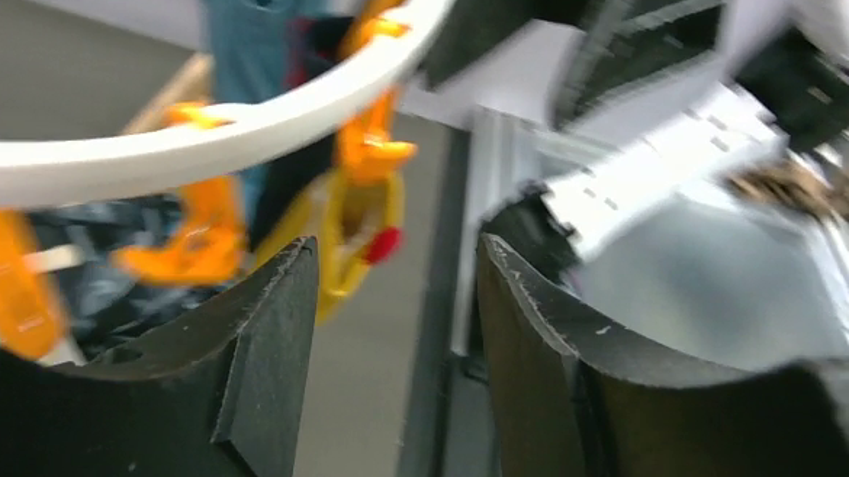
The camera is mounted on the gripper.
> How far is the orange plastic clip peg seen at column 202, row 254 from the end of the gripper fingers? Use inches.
Something like 2.6 in.
